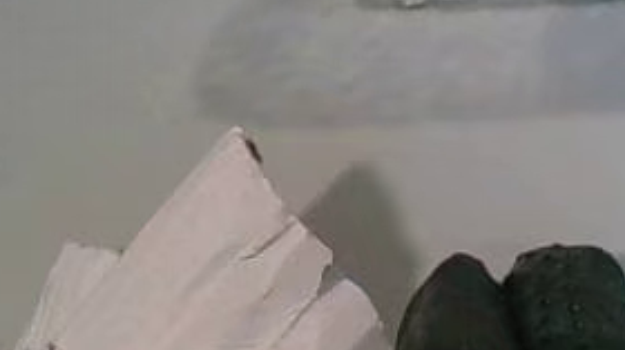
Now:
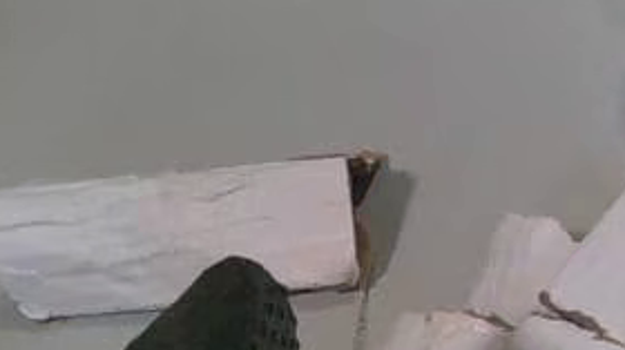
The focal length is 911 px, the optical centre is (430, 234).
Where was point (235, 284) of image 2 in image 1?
on the gripper
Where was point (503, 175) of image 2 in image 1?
[58, 160]
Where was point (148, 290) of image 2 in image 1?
out of view
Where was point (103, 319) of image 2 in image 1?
out of view
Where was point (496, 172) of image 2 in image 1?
[51, 158]
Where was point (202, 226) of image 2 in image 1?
out of view
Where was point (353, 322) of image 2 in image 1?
out of view
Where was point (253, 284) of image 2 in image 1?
on the gripper
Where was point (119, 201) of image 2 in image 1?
out of view
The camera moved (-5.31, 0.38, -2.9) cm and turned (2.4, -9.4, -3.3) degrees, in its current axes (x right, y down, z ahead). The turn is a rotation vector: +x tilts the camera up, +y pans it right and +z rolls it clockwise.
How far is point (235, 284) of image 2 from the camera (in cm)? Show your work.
Same point in image 1: it moves with the camera, so can't triangulate
Depth by eye ≈ 9.4 cm
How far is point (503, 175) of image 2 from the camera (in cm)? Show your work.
Same point in image 1: (58, 160)
Lens distortion: small
Without the rotation = (58, 160) rotated by (-2.4, 9.4, 3.3) degrees = (227, 185)
Disparity in x = 227 − 503 = -276 px
Pixels from centre = 227 − 430 = -203 px
Depth = (focal length × move right − pixels from centre × move ahead) / disparity = (911 × (-5.31) − (-203) × (-2.9)) / (-276) = (-4837.41 − 588.7) / (-276) = -5426.11 / (-276) = 19.7 cm
